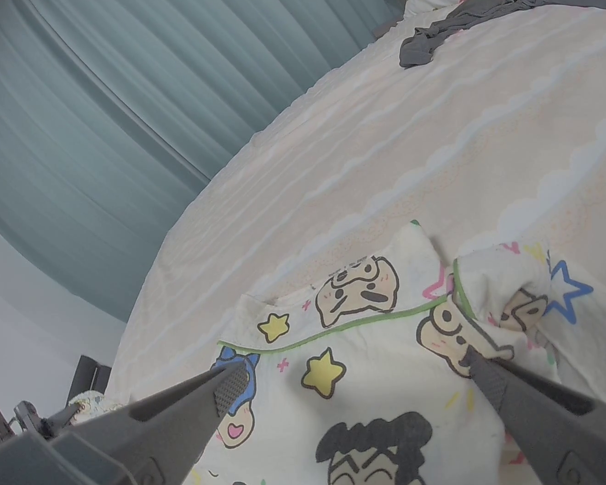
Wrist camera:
### Which of these is closer to the viewer: the spot at pixel (180,295) or the spot at pixel (145,225)?
That's the spot at pixel (180,295).

### Is the spot at pixel (280,128) nearer to the camera than the spot at pixel (438,99), or the other way round?
The spot at pixel (438,99) is the nearer one.

### camera to the spot at pixel (495,325) distance pls
Roughly is fine.
The camera is 0.07 m from the spot at pixel (495,325).

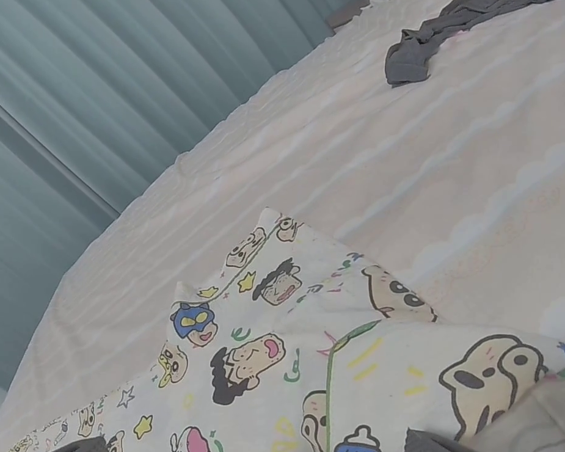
### Which of these is closer to the viewer: the spot at pixel (2,339) or the spot at pixel (433,84)?
That's the spot at pixel (433,84).

### Is the spot at pixel (299,391) nearer to the camera than the spot at pixel (168,440), or the other way round?
The spot at pixel (299,391) is the nearer one.

### camera to the spot at pixel (154,140) distance pls
Roughly is fine.
The camera is 1.34 m from the spot at pixel (154,140).

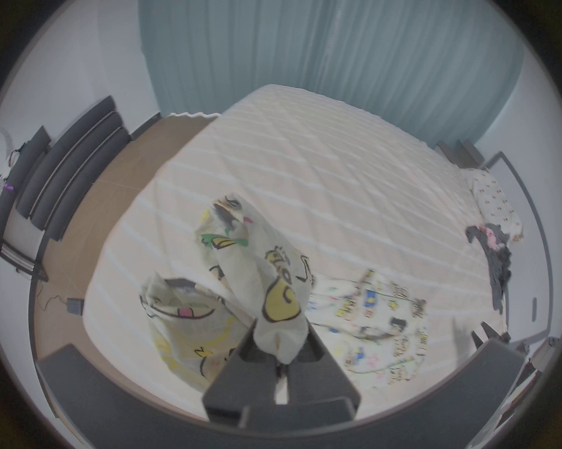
### Which of these is closer to the viewer: the spot at pixel (290,182) or the spot at pixel (179,116)?
That's the spot at pixel (290,182).

### Is the spot at pixel (402,151) nearer to the camera than the spot at pixel (343,317), or the other way round?
The spot at pixel (343,317) is the nearer one.

### camera to the spot at pixel (370,314) distance pls
Roughly is fine.
The camera is 0.22 m from the spot at pixel (370,314).

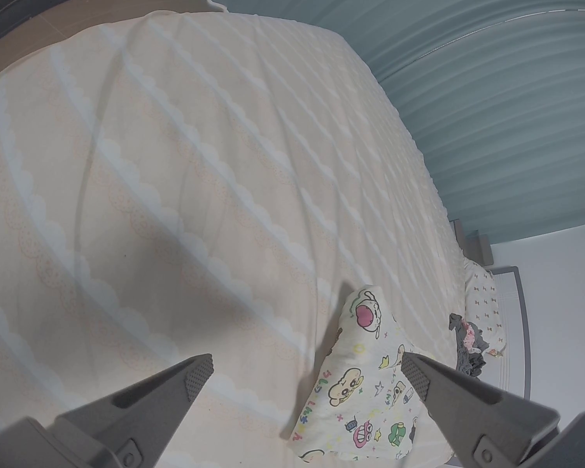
### Which of these is closer to the viewer: the spot at pixel (417,202) or the spot at pixel (185,262)?
That's the spot at pixel (185,262).

### Is the spot at pixel (193,374) nearer to the camera than the spot at pixel (470,158), or the other way round?
The spot at pixel (193,374) is the nearer one.

### camera to the spot at pixel (164,281) distance pls
Roughly is fine.
The camera is 0.14 m from the spot at pixel (164,281).

